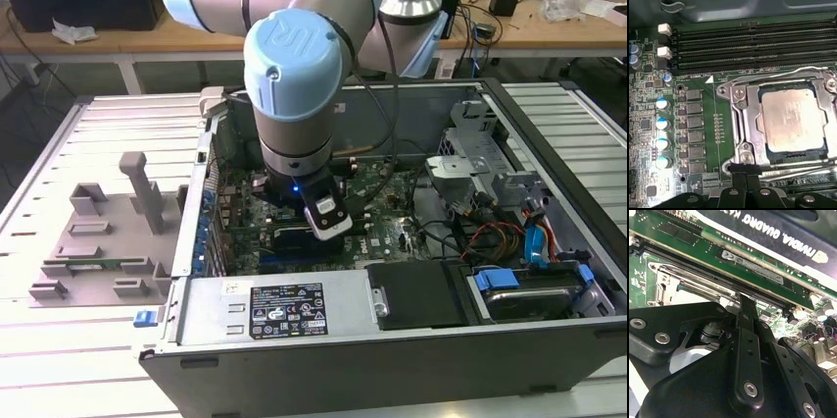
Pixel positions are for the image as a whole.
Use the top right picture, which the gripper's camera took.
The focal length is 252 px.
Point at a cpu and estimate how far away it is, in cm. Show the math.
Position in the image: (792, 117)
Opposite edges: (789, 89), (796, 151)
Span in the image = √((796 - 789)² + (151 - 89)²) = 62 px
True span ≈ 4.4 cm
Depth = focal length × true span / span in the image = 252 × 4.4 / 62 = 17.9 cm
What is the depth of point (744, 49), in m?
0.203
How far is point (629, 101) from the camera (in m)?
0.194
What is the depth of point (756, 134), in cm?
17.8
